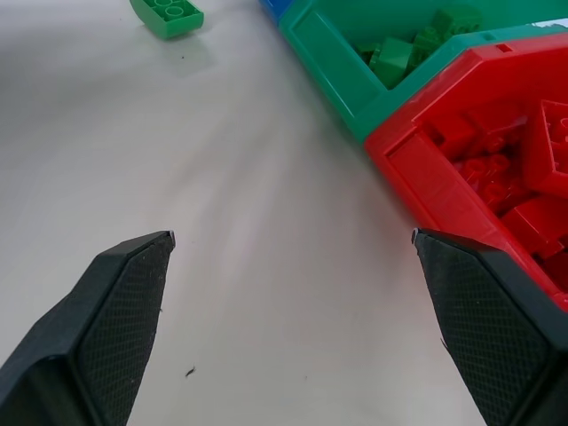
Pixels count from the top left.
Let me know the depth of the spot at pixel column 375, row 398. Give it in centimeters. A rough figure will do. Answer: 15
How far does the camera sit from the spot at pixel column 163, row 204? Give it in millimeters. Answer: 197
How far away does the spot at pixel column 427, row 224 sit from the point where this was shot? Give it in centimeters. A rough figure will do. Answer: 17
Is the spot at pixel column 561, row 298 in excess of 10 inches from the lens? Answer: Nope.
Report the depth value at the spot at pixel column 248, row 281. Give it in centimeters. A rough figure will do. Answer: 18
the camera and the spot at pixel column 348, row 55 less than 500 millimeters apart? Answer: Yep.
